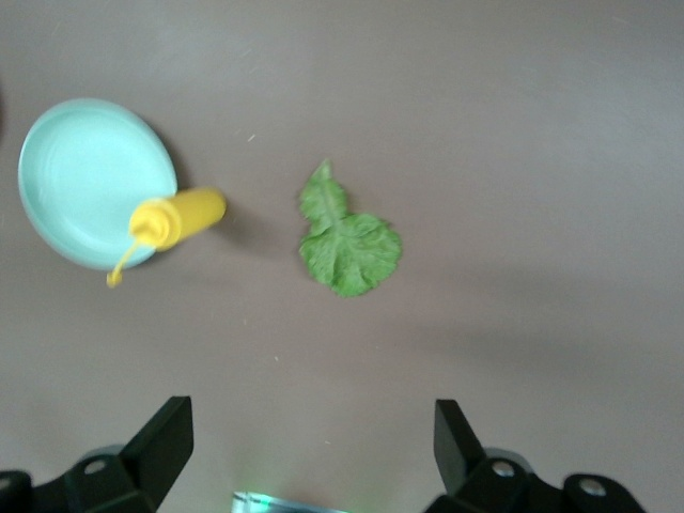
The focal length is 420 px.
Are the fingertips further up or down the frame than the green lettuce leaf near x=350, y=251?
down
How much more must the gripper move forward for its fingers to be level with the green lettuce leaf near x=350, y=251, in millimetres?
358
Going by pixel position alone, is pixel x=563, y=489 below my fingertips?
yes
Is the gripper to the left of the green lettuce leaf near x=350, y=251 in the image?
yes
